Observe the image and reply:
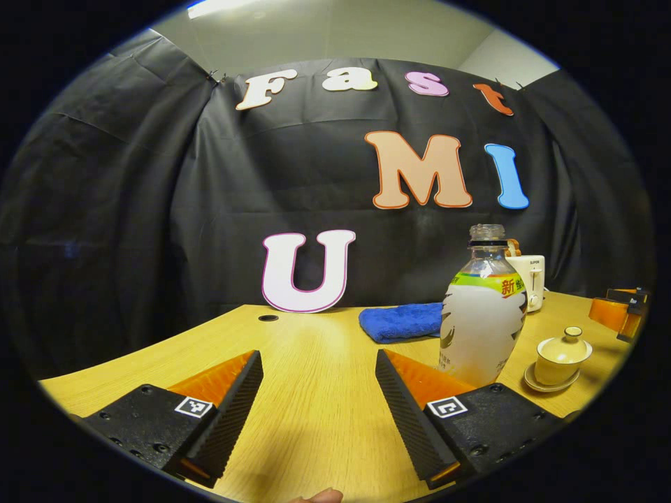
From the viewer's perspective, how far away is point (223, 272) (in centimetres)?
67.2

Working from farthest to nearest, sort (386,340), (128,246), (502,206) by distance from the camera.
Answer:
(502,206), (128,246), (386,340)

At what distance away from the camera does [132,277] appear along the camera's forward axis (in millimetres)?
515

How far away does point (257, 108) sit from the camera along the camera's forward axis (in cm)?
69.3

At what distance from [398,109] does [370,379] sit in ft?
3.154

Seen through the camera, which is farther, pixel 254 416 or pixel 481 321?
pixel 254 416

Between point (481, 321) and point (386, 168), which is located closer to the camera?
point (481, 321)

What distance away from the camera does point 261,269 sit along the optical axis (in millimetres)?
682

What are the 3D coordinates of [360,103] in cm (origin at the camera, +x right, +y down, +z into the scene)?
(10.8, -65.5, 68.6)

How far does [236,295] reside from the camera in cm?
67.3

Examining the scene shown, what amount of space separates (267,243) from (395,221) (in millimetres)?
411

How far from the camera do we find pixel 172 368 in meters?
0.206

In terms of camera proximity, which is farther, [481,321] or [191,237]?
[191,237]

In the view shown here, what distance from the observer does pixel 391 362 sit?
120 mm

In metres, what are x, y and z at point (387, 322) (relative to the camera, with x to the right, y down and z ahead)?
(0.106, 0.160, 0.420)

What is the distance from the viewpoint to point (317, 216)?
0.685 m

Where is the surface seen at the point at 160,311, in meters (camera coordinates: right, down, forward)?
(-0.635, 0.251, 0.604)

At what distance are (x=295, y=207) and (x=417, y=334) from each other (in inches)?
21.32

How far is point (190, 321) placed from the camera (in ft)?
2.143

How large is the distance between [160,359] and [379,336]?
367 mm

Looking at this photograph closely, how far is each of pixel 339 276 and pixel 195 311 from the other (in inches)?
21.04

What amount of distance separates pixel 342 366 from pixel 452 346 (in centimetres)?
20.6

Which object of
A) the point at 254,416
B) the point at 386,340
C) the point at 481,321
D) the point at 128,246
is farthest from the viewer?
the point at 128,246
